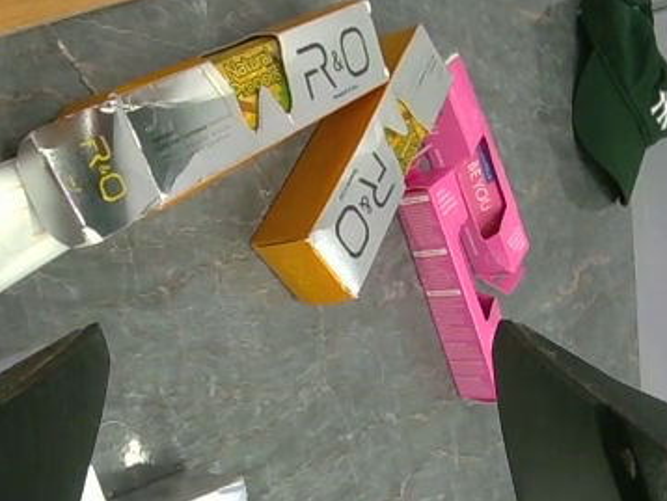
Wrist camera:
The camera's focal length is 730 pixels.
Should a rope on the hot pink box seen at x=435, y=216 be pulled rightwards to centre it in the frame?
No
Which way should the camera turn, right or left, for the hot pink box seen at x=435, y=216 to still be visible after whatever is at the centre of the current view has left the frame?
Right
